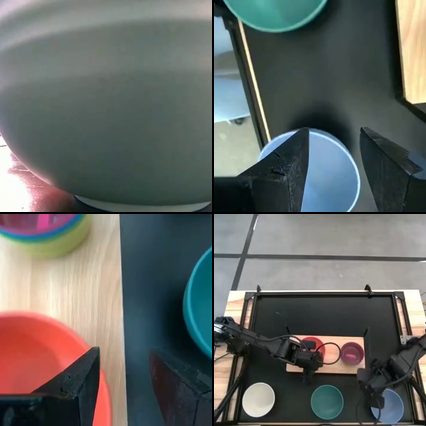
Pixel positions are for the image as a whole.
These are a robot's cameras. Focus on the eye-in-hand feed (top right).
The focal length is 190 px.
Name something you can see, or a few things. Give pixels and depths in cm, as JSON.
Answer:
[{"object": "grey-blue bowl", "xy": [331, 170], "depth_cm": 32.2}]

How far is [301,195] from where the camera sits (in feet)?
0.274

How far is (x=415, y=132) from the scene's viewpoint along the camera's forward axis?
0.987ft

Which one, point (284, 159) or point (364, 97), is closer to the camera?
point (284, 159)

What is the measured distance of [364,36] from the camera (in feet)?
0.931

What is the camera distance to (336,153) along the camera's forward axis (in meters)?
0.305

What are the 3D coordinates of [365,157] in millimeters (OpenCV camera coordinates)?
(22, 26, 95)

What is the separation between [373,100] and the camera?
11.86 inches

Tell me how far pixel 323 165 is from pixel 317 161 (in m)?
0.012

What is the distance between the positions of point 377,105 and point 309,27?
160mm

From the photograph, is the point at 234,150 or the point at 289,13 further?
the point at 234,150

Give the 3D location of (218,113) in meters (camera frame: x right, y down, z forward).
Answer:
(-0.343, 0.025, 0.646)

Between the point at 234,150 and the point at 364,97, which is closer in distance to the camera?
the point at 364,97

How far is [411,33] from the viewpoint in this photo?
0.235 meters

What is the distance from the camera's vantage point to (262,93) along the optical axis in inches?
13.17

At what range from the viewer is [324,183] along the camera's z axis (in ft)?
1.067
